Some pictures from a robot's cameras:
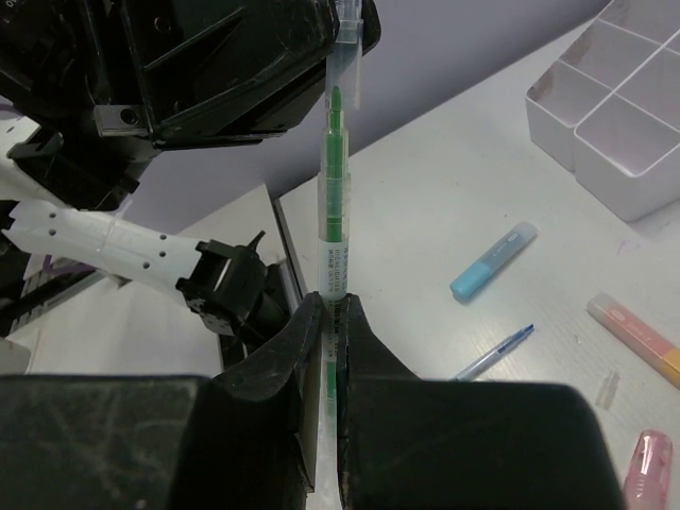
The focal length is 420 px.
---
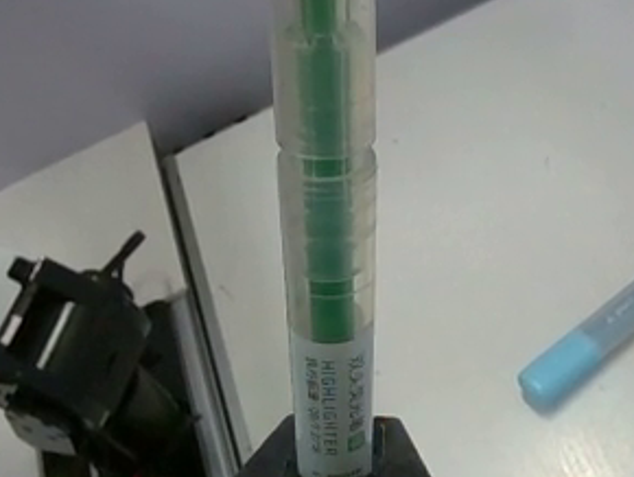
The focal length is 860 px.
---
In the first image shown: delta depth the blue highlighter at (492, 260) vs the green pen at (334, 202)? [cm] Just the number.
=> 33.2
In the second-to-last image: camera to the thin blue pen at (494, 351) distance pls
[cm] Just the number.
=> 40.9
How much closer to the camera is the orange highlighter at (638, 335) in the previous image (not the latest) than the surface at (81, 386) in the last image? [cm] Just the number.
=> 7.4
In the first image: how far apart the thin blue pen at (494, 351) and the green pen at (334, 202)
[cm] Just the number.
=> 33.9
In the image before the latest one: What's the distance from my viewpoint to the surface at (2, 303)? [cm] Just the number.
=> 95.7
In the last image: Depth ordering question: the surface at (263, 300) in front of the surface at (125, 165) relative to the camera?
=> Yes
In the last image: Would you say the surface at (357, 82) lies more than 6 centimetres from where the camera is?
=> Yes
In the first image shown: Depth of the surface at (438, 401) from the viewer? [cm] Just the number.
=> 3.2
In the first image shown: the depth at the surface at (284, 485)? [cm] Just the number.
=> 6.4
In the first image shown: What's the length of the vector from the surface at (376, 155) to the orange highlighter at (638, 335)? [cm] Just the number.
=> 43.6
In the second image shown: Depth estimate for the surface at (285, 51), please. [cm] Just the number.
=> 8.6
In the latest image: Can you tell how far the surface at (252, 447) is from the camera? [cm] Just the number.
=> 51.7
